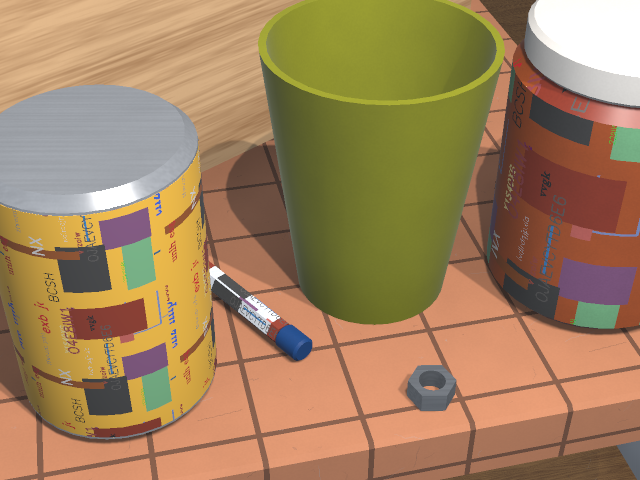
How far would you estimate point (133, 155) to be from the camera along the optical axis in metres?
0.315

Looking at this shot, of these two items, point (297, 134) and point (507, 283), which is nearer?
point (297, 134)

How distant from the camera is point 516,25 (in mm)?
2170

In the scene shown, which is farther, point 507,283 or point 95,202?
point 507,283

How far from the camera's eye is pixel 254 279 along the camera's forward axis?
437mm

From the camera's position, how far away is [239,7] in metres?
0.467

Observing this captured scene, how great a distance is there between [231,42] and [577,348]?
0.697 ft

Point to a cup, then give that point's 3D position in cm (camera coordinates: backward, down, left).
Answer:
(377,155), at (-35.0, -3.0, -2.0)

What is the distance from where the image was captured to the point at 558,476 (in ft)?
3.999

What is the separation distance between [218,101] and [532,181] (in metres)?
0.173

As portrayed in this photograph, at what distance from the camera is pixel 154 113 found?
335mm

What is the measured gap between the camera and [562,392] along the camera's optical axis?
386mm

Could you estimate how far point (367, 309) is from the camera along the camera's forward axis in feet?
1.340

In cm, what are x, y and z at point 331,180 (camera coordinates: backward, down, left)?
(-36.4, -2.2, -0.4)

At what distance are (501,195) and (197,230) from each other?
0.448 ft

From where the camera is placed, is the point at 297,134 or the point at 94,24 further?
the point at 94,24

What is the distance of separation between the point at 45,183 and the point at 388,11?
6.67 inches

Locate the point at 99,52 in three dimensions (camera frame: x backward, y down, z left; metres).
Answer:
(-0.425, -0.080, 0.094)
